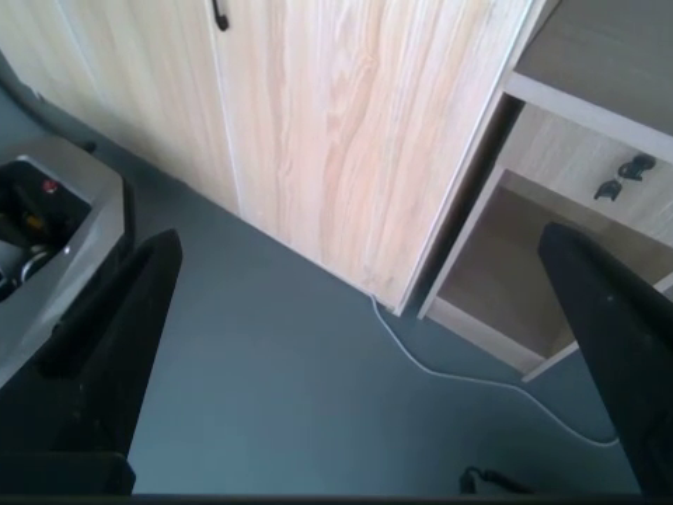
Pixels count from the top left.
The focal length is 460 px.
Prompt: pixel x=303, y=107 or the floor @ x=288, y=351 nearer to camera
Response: Should be pixel x=303, y=107.

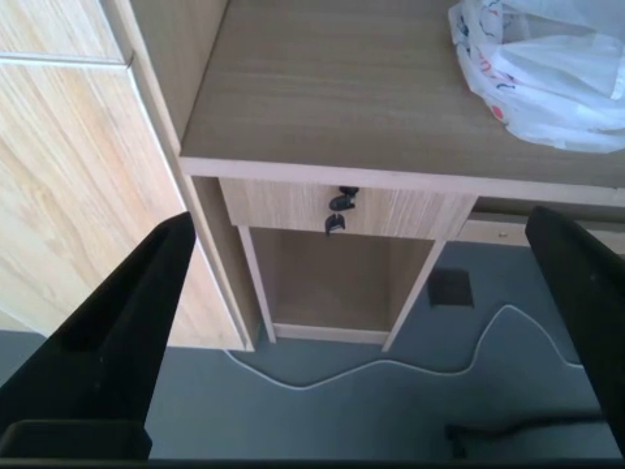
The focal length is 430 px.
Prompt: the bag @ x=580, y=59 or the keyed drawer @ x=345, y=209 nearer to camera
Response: Should be the bag.

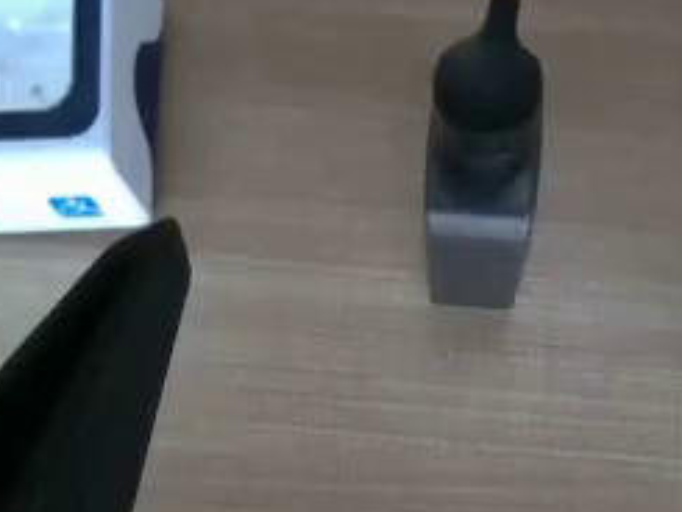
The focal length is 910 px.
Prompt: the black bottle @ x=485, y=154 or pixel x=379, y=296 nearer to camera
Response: Should be the black bottle @ x=485, y=154.

